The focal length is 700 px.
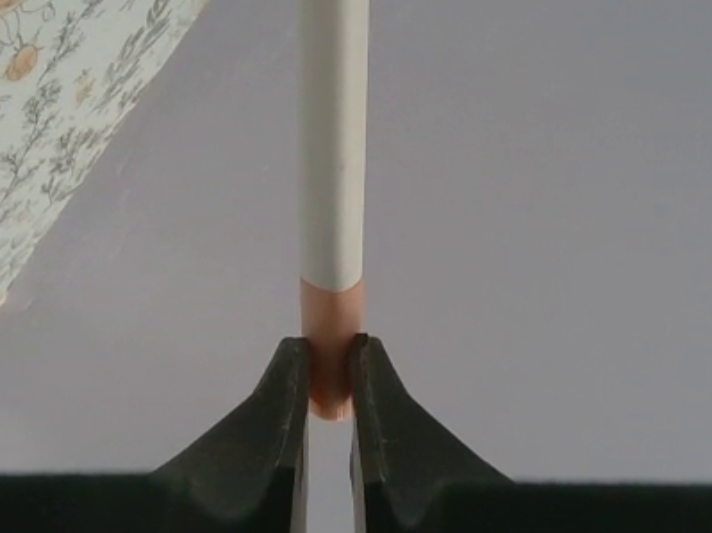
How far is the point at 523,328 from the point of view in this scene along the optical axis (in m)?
0.469

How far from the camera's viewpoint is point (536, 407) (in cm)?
48.3

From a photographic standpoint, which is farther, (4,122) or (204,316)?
(204,316)

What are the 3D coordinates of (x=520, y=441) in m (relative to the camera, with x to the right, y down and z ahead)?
(0.114, 0.122, 0.493)

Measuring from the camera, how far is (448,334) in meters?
0.479

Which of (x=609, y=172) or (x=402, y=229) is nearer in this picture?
(x=609, y=172)

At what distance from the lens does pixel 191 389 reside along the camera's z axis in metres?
0.525

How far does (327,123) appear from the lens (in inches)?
4.78

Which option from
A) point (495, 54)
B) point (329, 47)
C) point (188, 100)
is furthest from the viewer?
point (188, 100)

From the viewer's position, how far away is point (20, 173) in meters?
0.358

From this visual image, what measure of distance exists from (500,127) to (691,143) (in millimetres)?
113

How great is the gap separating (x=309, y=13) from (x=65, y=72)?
0.242 meters

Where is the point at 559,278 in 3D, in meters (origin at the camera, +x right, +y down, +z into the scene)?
(0.131, 0.008, 0.456)

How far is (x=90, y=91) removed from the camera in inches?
13.99

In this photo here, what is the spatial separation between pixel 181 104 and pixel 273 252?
0.116 m

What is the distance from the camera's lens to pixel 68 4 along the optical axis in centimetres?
27.6

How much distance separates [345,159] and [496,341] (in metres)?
0.370

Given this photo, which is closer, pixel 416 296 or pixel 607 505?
pixel 607 505

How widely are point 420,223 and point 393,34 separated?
0.120m

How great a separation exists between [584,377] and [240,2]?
1.083 ft

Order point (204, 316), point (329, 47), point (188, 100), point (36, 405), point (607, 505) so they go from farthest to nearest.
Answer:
point (36, 405)
point (204, 316)
point (188, 100)
point (329, 47)
point (607, 505)

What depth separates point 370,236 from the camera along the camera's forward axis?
18.44 inches

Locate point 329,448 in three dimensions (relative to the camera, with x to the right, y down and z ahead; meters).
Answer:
(-0.020, 0.134, 0.520)
